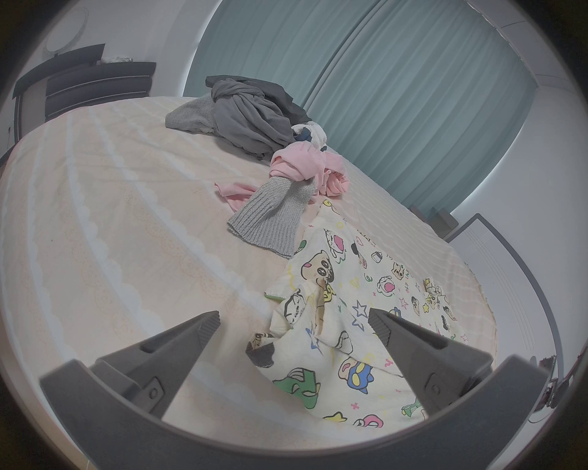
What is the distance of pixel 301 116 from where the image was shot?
1.189ft

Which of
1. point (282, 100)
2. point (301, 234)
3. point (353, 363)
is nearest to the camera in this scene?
point (353, 363)

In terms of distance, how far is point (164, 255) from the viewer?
123 millimetres

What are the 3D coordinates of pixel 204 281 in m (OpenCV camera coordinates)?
(-0.081, 0.042, 0.131)

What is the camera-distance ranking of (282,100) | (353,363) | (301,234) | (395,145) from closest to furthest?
(353,363) → (301,234) → (282,100) → (395,145)

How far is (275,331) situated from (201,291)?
2.91 inches

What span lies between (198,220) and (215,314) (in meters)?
0.12

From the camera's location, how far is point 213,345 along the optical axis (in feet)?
0.33

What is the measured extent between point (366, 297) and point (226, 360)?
19.8 centimetres

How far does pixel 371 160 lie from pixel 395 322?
59.24 inches

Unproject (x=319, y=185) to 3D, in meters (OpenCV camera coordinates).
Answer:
(0.048, -0.094, 0.289)

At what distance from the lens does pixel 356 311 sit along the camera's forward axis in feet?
0.62

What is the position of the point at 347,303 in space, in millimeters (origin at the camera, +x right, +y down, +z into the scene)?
(71, 90, 192)

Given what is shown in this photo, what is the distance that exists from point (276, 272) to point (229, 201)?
0.389ft

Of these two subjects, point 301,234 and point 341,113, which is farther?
point 341,113

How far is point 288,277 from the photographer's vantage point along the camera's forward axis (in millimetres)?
168

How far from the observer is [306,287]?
144 millimetres

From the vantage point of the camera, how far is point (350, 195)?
485mm

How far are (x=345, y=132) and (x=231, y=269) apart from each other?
4.812 ft

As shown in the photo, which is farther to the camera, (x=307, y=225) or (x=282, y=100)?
(x=282, y=100)

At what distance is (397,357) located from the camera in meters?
0.06

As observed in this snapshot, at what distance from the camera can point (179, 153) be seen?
22.3 centimetres

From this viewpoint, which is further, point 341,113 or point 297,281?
point 341,113
